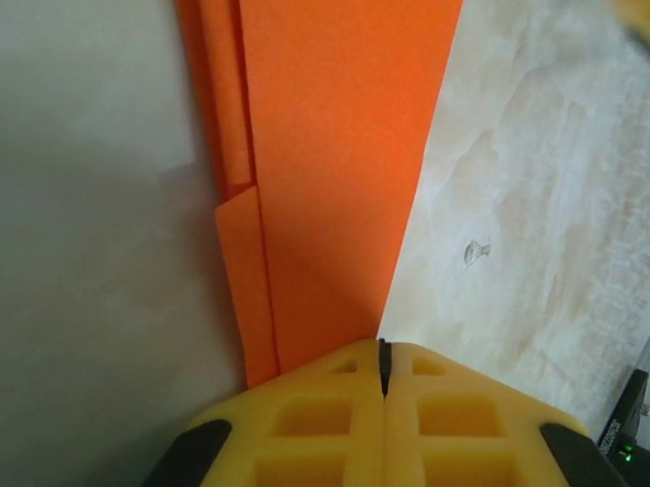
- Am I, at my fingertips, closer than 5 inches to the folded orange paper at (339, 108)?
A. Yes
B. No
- A. Yes
